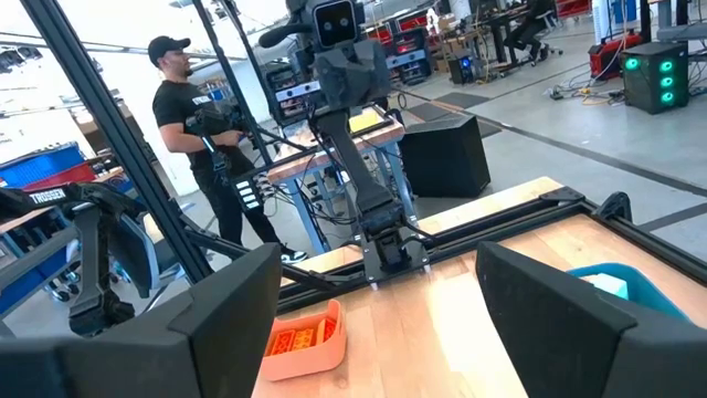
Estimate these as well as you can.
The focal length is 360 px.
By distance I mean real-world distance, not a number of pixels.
The Euclidean distance from the point at (213, 184) to the point at (698, 240) measures 2.42 m.
The point at (698, 240) sits 1.58 m from the camera.
Measured in 3D, the distance from the point at (242, 264) to the point at (609, 215) is 0.70 m.
